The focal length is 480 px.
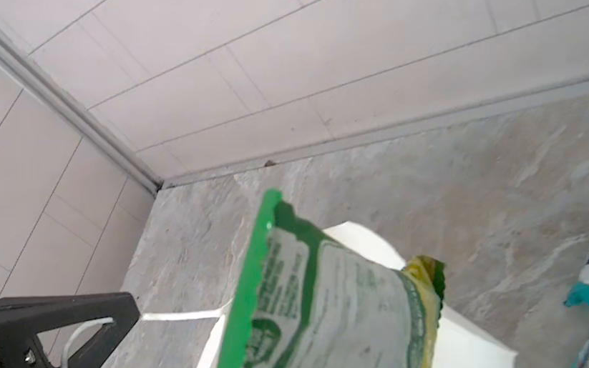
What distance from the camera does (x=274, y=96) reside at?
707 millimetres

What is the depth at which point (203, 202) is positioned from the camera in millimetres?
814

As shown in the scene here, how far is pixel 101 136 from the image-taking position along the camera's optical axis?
0.856 meters

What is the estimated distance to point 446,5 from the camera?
21.50 inches

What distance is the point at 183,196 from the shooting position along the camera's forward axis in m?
0.855

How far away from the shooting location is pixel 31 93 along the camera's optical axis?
761 millimetres

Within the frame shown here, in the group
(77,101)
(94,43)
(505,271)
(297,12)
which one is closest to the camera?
(505,271)

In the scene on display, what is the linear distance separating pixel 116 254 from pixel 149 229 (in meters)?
0.088

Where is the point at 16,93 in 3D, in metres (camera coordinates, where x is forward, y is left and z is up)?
(0.739, 0.470, 0.143)

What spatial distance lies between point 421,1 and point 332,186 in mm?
236

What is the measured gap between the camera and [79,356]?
0.254 meters

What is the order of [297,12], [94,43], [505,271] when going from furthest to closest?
[94,43]
[297,12]
[505,271]

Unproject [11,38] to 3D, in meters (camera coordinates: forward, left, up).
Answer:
(0.717, 0.463, 0.221)

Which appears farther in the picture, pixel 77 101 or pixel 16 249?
pixel 77 101

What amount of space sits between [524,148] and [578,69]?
3.87 inches

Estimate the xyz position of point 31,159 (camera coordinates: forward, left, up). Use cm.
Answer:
(75.0, 45.1, 3.8)

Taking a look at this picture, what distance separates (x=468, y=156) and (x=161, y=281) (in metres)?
0.473

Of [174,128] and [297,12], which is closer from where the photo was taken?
[297,12]

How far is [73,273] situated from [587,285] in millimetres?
721

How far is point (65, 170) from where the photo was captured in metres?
0.802

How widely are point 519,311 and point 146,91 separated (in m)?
0.577

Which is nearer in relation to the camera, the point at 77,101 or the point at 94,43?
the point at 94,43

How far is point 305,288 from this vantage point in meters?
0.114
